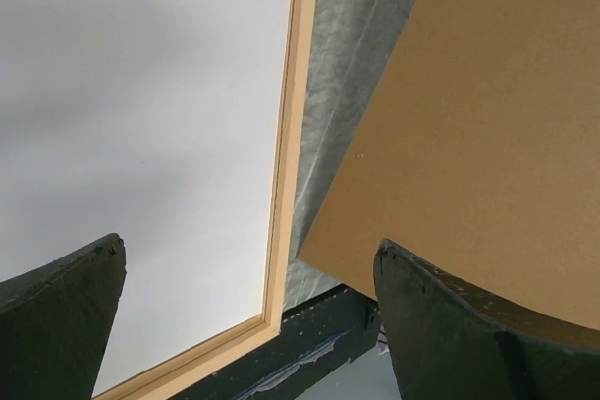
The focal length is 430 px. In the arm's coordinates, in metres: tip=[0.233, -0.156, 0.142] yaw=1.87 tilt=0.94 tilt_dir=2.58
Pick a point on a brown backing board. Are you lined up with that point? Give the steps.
Brown backing board: at (511, 169)
Where the gripper would land if lowered straight down: (85, 169)
Error right in the image ≈ 0.246 m
Error up in the image ≈ -0.016 m
Image right, in the arm's axes = (cos(yaw), sin(yaw)) = (cos(1.87), sin(1.87)) = (-0.295, 0.956)
Image up, in the arm's axes = (-sin(yaw), cos(yaw)) = (-0.956, -0.295)
Move = error right × image right + error up × image up = 0.246 × (-0.295, 0.956) + (-0.016) × (-0.956, -0.295) = (-0.057, 0.240) m
Target = tip + move = (0.233, -0.156) + (-0.057, 0.240) = (0.176, 0.084) m
Distance to move = √((-0.057)² + 0.240²) = 0.247 m
Lined up (within 0.02 m)? 0.247 ≥ 0.02, so no
